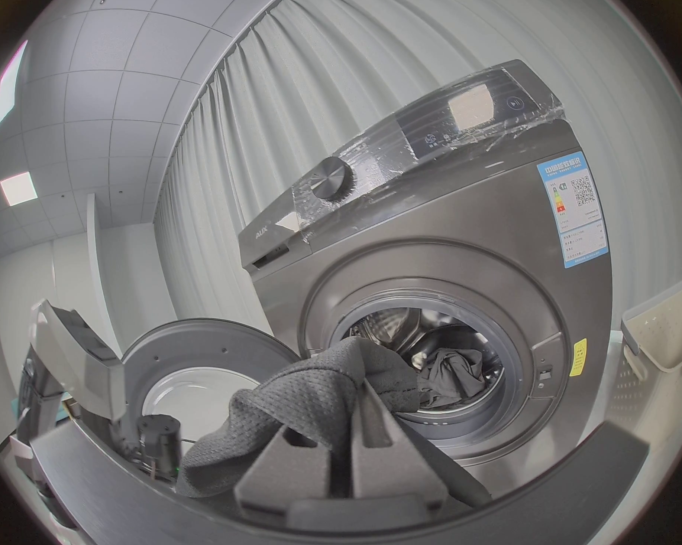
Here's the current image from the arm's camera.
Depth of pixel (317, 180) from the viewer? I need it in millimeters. 259
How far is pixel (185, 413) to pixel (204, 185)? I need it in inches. 73.6
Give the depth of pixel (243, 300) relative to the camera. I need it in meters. 1.376
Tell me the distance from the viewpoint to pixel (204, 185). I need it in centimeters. 144.0
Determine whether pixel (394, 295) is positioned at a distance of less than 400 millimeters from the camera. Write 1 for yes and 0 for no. 1
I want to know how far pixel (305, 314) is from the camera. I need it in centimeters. 36.8
